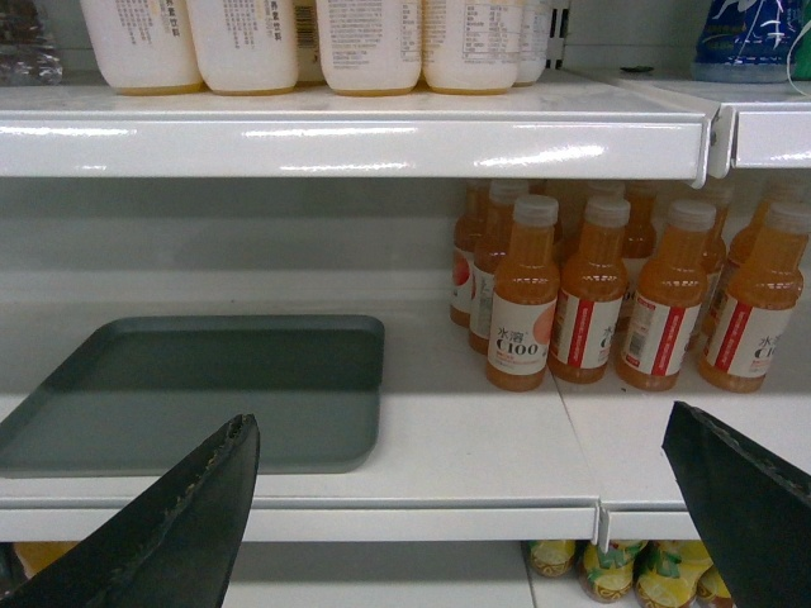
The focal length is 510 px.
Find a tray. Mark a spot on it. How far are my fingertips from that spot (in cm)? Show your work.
Where the fingertips would meet: at (459, 427), depth ≈ 10.1 cm
Tray: at (279, 395), depth ≈ 51.0 cm
Ahead = object depth - fingertip depth = 51.0 - 10.1 = 40.9 cm
Right of the fingertips ≈ -14.4 cm
Down from the fingertips ≈ 6.1 cm
Straight-line distance = √(ahead² + right² + down²) = √(40.9² + (-14.4)² + 6.1²) = 43.8 cm
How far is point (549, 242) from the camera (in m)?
0.462
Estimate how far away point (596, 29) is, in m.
0.562
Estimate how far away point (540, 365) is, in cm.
51.5
